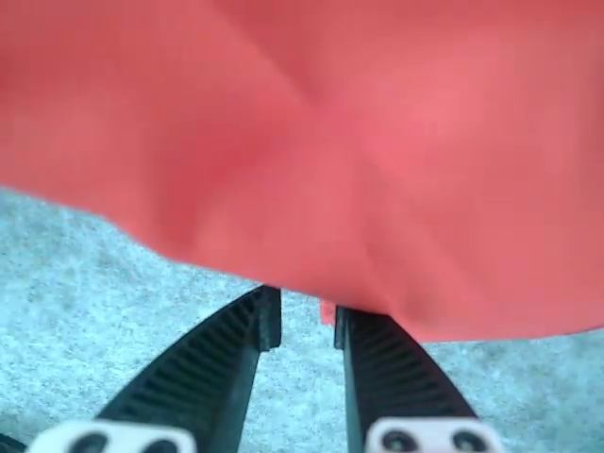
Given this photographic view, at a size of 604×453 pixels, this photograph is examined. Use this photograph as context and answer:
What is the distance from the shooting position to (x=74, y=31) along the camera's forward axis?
0.307 feet

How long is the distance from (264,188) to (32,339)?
12.0 cm

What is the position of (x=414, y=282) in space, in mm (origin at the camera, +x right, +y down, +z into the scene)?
(33, 18, 122)

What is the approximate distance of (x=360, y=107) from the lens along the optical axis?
100mm

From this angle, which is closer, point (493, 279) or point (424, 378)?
point (424, 378)

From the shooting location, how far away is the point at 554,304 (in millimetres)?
124

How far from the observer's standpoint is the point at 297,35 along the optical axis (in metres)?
0.09

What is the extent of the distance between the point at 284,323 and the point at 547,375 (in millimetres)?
98

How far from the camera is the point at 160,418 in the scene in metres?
0.07

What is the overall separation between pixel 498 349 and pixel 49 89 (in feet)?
0.52

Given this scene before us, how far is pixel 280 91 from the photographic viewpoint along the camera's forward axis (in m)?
0.10

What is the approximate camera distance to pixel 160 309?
0.499 feet

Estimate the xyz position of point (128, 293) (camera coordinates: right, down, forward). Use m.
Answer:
(-0.058, 0.025, 0.149)

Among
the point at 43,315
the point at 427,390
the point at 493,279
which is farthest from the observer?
the point at 43,315

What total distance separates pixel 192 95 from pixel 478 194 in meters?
0.07

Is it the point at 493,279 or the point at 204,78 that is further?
the point at 493,279

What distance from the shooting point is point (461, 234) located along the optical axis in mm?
115

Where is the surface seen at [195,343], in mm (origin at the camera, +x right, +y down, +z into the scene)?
(-22, 27, 94)

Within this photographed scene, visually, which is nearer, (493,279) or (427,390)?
(427,390)

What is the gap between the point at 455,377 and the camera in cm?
16.2

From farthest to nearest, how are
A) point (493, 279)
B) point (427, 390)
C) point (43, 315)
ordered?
point (43, 315)
point (493, 279)
point (427, 390)

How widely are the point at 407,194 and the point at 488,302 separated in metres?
0.04
